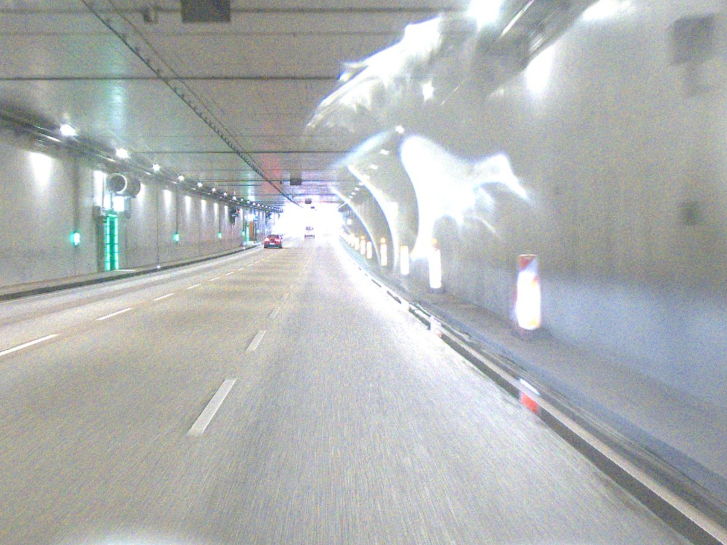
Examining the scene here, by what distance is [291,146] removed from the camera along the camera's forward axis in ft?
129

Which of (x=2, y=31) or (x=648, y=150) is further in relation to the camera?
(x=2, y=31)

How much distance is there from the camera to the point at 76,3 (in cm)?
1540

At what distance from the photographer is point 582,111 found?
12911mm

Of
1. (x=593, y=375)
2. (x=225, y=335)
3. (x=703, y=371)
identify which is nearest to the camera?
(x=703, y=371)

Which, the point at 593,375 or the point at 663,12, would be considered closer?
the point at 663,12

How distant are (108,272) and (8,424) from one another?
29.6 meters

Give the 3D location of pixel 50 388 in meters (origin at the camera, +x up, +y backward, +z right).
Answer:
(-1.11, -9.84, -3.16)

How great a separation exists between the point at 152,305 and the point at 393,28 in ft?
29.2

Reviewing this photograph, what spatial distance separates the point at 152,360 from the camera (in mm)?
12340

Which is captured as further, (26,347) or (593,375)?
(26,347)

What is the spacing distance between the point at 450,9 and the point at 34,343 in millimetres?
8141

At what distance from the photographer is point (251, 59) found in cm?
2014

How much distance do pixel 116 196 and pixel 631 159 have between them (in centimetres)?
3385

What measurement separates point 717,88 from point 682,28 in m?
1.11

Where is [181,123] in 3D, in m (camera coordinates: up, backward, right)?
(4.61, -31.33, -5.89)

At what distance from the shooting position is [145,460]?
6813mm

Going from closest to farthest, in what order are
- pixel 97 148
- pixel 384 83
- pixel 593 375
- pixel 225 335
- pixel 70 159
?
pixel 593 375 → pixel 225 335 → pixel 384 83 → pixel 70 159 → pixel 97 148

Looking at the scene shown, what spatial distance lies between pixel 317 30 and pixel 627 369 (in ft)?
29.6

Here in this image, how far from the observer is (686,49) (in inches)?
308

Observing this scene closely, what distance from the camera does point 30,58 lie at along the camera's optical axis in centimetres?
2009

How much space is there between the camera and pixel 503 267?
18.5 metres

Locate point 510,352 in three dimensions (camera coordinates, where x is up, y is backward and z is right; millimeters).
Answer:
(-1012, -13022, 1949)
